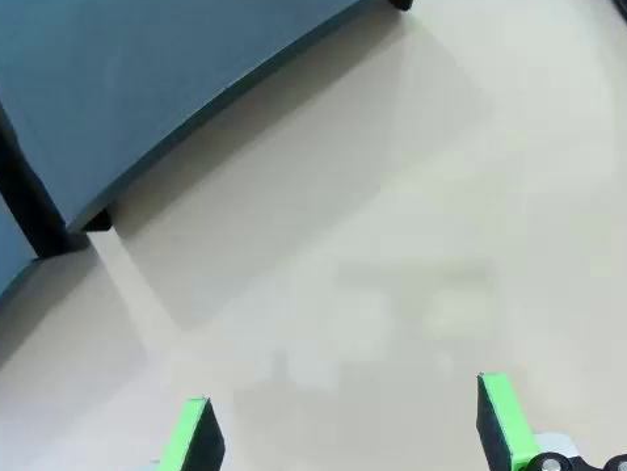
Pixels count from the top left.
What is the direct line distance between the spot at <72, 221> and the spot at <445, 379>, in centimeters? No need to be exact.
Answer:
about 20 cm
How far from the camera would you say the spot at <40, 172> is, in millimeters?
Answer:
about 218 mm
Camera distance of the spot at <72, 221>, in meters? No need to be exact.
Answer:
about 0.22 m
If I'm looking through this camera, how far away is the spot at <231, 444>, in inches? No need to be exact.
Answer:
about 10 in
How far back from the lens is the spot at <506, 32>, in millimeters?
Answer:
about 249 mm
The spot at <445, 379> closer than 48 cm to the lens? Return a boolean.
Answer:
true
